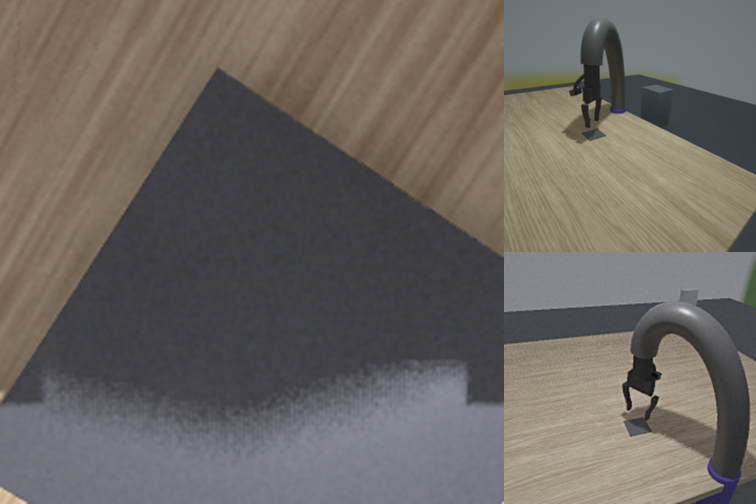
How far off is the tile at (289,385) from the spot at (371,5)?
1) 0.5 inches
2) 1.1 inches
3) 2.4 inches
3
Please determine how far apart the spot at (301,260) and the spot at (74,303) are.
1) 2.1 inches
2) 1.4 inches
2
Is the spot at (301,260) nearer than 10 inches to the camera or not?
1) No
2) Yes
2
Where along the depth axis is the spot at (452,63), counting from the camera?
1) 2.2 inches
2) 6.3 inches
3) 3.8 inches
2
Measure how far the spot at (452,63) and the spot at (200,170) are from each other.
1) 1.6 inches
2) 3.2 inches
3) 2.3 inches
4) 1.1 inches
1
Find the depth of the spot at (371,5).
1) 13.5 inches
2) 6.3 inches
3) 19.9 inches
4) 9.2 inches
2
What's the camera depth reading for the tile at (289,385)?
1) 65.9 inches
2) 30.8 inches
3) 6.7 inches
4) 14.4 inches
3
